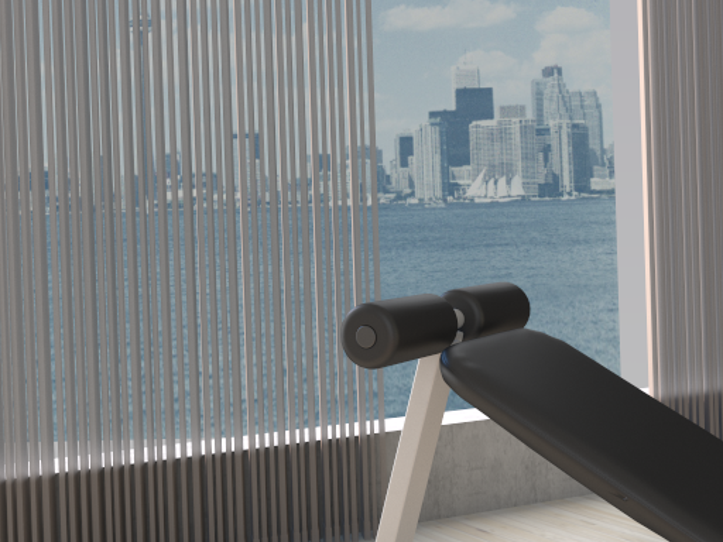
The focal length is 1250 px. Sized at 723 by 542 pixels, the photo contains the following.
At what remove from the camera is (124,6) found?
296 cm

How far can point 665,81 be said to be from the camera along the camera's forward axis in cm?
383

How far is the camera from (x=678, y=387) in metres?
3.84

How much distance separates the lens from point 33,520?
2.88 m

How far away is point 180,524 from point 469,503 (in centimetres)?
87

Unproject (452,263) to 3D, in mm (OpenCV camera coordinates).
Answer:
(2347, -207, 32571)

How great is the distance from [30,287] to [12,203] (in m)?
0.20

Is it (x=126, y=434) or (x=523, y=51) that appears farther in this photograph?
(x=523, y=51)

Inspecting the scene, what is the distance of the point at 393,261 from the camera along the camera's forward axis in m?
32.6

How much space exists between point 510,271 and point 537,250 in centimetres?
88

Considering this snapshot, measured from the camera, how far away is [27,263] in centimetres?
285

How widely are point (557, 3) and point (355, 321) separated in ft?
105

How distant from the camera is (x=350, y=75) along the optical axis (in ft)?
10.7

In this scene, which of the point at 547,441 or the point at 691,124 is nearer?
the point at 547,441

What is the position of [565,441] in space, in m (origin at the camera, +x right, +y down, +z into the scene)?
(0.24, 0.20, 1.47)

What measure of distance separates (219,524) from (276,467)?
235 millimetres

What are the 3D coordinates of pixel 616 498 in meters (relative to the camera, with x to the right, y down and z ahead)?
(0.29, 0.26, 1.44)

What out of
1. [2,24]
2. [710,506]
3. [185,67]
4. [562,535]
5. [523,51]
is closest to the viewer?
[710,506]

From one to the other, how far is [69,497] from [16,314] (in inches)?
17.8

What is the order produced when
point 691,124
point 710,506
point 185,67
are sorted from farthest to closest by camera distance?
point 691,124, point 185,67, point 710,506

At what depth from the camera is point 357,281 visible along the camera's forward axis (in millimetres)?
3287

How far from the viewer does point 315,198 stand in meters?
3.22

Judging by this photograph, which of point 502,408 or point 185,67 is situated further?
point 185,67
